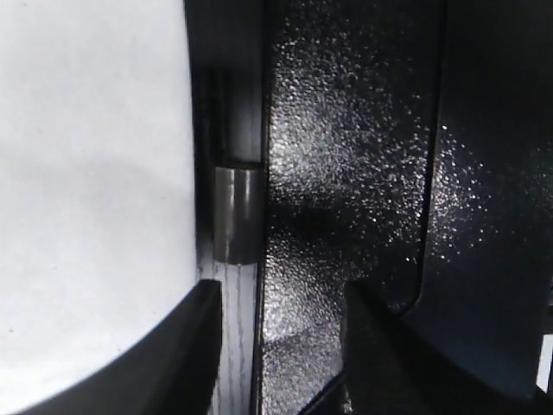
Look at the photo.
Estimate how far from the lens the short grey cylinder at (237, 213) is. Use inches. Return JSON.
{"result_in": 5.8}
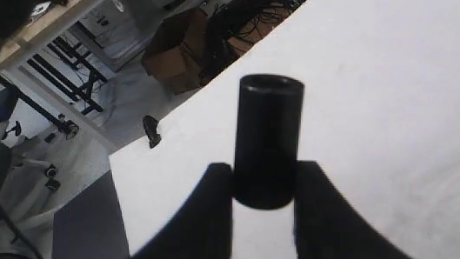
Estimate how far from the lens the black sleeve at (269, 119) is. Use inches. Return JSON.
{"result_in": 4.2}
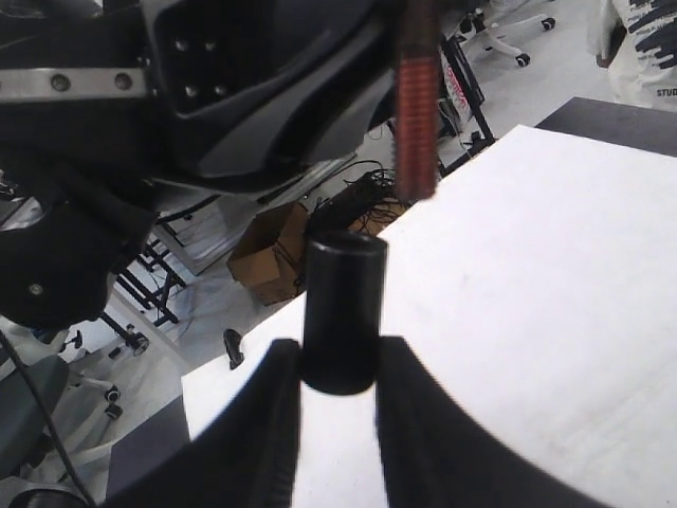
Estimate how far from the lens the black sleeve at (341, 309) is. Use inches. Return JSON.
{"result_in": 4.0}
